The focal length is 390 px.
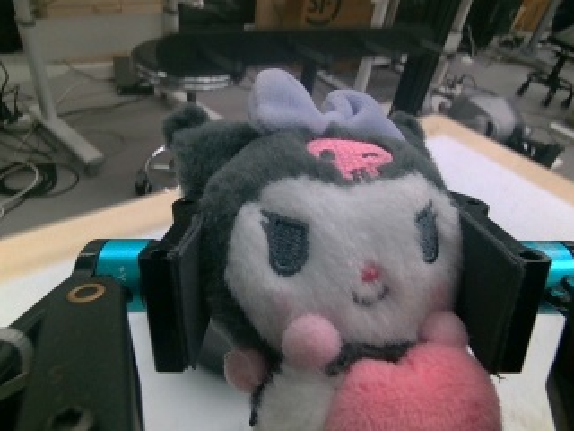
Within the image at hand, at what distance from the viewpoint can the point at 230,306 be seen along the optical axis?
0.08 m

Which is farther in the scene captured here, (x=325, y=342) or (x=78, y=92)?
(x=78, y=92)

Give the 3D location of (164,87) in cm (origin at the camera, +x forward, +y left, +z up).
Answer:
(100.3, 31.6, 33.0)

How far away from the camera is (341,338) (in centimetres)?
7.5

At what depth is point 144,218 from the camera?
0.39 metres

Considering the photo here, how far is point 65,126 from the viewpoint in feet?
5.01

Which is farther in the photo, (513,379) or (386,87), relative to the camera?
(386,87)

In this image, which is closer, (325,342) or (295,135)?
(325,342)

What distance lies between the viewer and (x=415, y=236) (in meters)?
0.08

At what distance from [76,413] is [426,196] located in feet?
0.24

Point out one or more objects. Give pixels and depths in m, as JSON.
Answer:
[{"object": "toy", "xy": [341, 270], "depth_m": 0.077}]

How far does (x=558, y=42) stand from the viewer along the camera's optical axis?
2615mm

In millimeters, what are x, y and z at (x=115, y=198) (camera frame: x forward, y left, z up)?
(1347, 591, 59)

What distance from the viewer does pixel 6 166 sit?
4.543ft

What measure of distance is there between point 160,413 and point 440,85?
2.87 metres

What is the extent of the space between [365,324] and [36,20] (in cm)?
176.9

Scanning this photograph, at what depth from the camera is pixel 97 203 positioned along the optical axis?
131.4 cm

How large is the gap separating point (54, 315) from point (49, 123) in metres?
1.77
